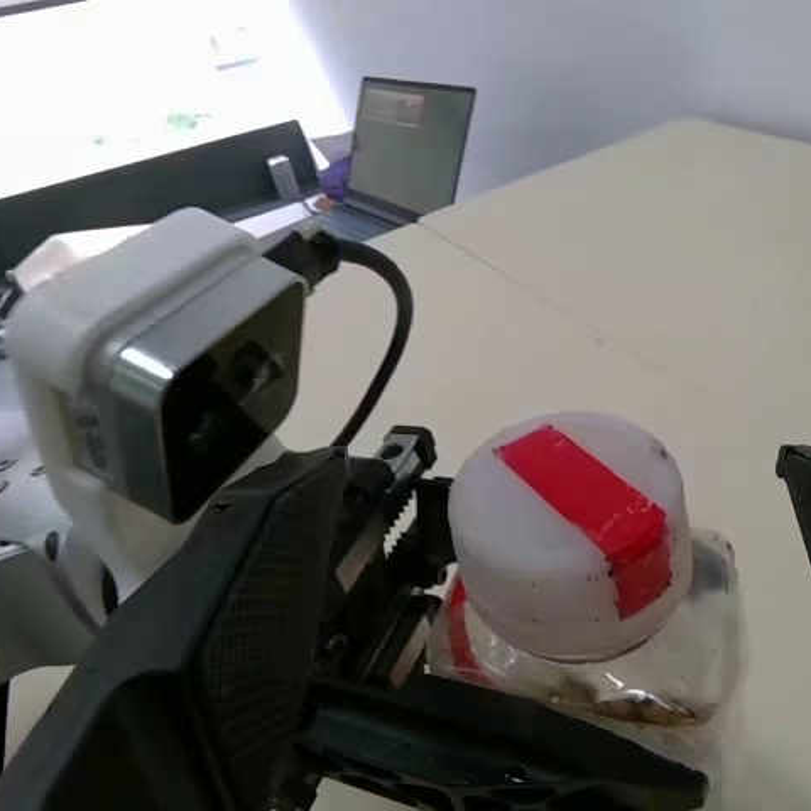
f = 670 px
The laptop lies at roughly ninety-five centimetres from the camera.
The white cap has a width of three centimetres.
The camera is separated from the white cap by nine centimetres.
